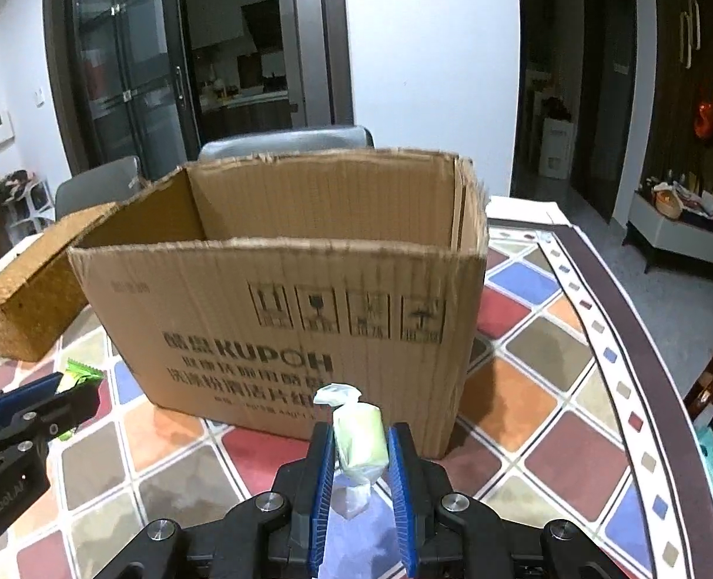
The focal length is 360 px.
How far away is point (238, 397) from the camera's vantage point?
20.7 cm

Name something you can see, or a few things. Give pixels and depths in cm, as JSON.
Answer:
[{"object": "pale green twist-wrapped candy", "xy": [358, 437], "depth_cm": 10.4}, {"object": "cardboard box", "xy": [285, 307], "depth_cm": 15.1}]

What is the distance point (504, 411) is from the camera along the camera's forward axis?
0.769 ft

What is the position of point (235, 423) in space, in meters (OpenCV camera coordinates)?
(-0.086, 0.092, 0.232)

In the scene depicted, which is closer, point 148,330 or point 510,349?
point 148,330

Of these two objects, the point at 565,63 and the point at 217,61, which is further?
the point at 217,61

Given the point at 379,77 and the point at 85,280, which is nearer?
the point at 85,280

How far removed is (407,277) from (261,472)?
0.17 m

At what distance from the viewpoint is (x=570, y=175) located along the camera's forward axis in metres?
2.89

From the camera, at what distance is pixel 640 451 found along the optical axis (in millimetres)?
186

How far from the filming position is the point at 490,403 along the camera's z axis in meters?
0.24

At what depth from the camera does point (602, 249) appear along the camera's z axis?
188.6 centimetres

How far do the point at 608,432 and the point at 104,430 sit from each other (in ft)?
1.32

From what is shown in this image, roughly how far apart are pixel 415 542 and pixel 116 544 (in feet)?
0.75

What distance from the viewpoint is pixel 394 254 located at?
0.13 meters

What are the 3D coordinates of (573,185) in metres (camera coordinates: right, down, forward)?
(1.997, -1.031, 2.850)

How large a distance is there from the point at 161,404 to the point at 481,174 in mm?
1311

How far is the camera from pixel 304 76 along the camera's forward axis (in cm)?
133.8
